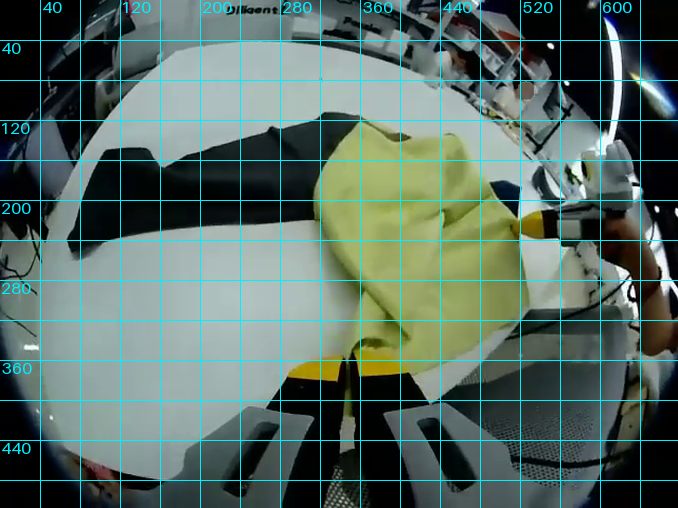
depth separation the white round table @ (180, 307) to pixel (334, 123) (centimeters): 15.1
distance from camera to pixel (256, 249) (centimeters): 17.1
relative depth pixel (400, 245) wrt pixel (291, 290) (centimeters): 2.9
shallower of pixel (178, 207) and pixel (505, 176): pixel (178, 207)
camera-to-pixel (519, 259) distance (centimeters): 22.9
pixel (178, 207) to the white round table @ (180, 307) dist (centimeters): 9.0
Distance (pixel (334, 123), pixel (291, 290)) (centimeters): 24.3
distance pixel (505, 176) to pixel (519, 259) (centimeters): 39.0
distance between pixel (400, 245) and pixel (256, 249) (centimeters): 12.3
